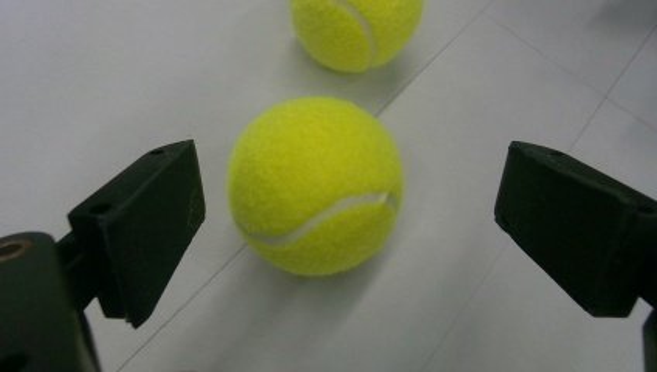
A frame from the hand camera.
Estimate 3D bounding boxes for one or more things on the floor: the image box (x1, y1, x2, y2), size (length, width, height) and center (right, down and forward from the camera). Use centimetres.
1. yellow tennis ball: [228, 98, 403, 276], [5.6, 5.5, 6.3], [-0.5, 0.6, 12.9] cm

